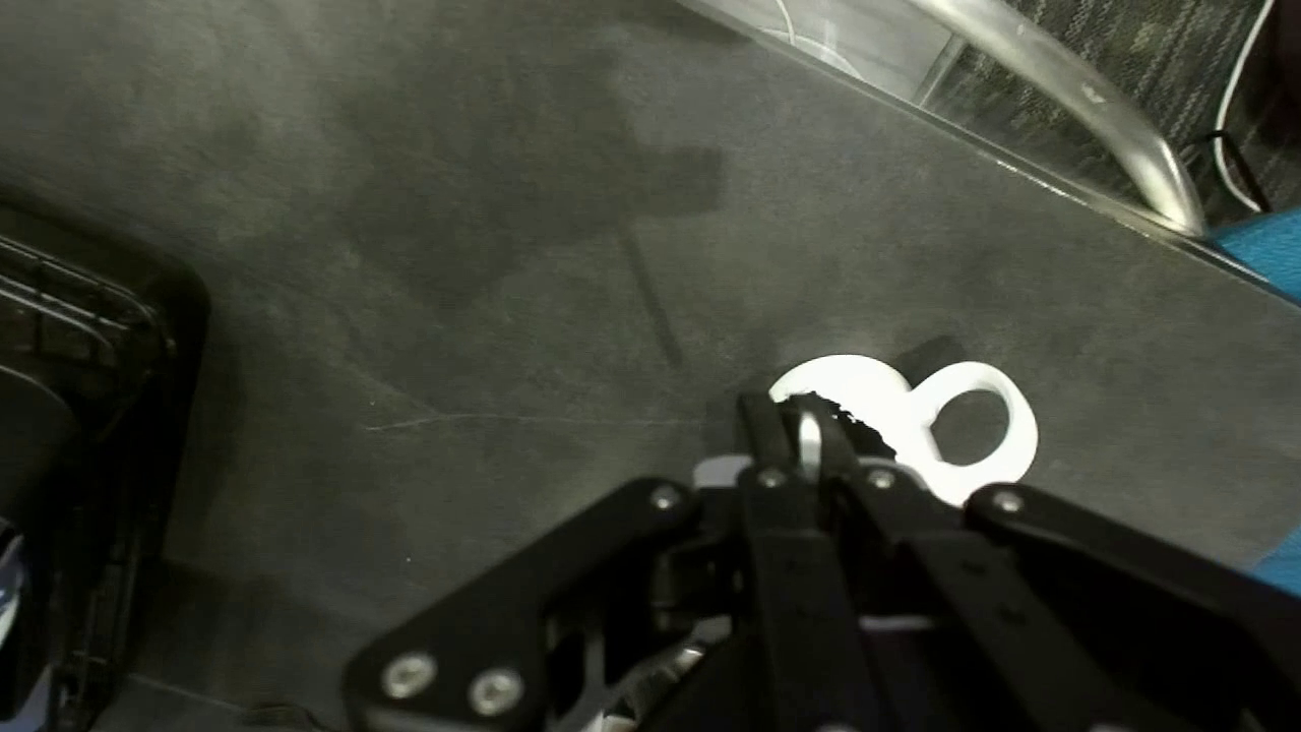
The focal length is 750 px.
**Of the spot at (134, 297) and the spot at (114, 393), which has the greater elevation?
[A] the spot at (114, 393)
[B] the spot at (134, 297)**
[A] the spot at (114, 393)

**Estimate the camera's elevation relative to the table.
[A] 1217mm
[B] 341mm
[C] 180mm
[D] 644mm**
[B] 341mm

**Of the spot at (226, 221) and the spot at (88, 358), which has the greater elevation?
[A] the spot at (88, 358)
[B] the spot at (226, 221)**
[A] the spot at (88, 358)

